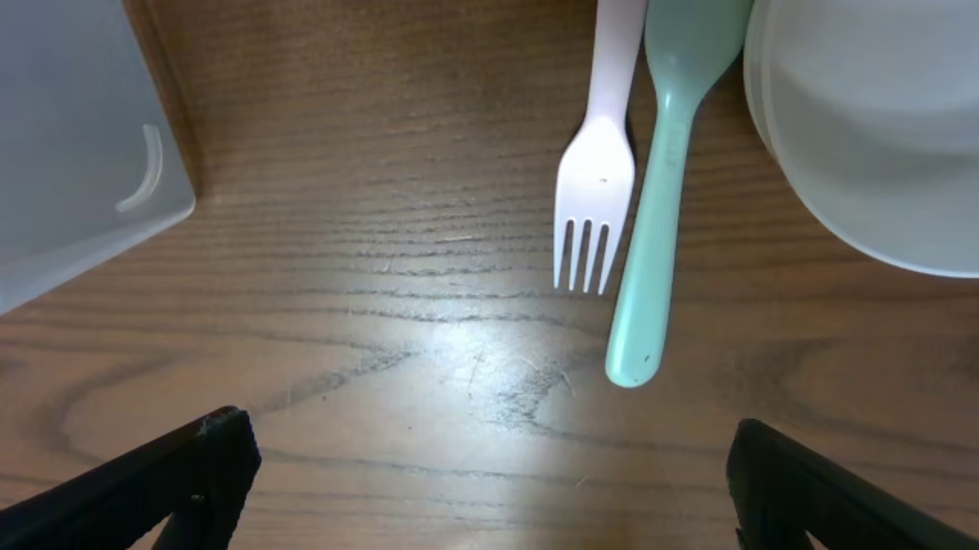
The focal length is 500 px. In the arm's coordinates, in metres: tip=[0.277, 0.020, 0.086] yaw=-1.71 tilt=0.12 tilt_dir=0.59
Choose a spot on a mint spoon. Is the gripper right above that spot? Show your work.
Mint spoon: pixel (695, 28)
Where the gripper would land: (507, 277)
Gap right in the picture ≈ 0.057 m
Gap up in the picture ≈ 0.085 m
Picture right, in the arm's axes = (cos(yaw), sin(yaw)) = (cos(-1.71), sin(-1.71)) = (-0.139, -0.990)
Picture up, in the arm's axes = (-sin(yaw), cos(yaw)) = (0.990, -0.139)
Move = gap right · picture right + gap up · picture up = 0.057 · (-0.139, -0.990) + 0.085 · (0.990, -0.139) = (0.076, -0.068) m
Goal = tip + move = (0.277, 0.020) + (0.076, -0.068) = (0.353, -0.048) m
Length of the move = √(0.076² + (-0.068)²) = 0.102 m
Lined up (within 0.02 m)? 0.102 ≥ 0.02, so no
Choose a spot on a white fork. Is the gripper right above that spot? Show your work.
White fork: pixel (597, 170)
Where the gripper would land: (507, 277)
Gap right in the picture ≈ 0.030 m
Gap up in the picture ≈ 0.041 m
Picture right, in the arm's axes = (cos(yaw), sin(yaw)) = (cos(-1.71), sin(-1.71)) = (-0.139, -0.990)
Picture up, in the arm's axes = (-sin(yaw), cos(yaw)) = (0.990, -0.139)
Move = gap right · picture right + gap up · picture up = 0.030 · (-0.139, -0.990) + 0.041 · (0.990, -0.139) = (0.036, -0.035) m
Goal = tip + move = (0.277, 0.020) + (0.036, -0.035) = (0.313, -0.015) m
Length of the move = √(0.036² + (-0.035)²) = 0.050 m
Lined up (within 0.02 m)? 0.050 ≥ 0.02, so no
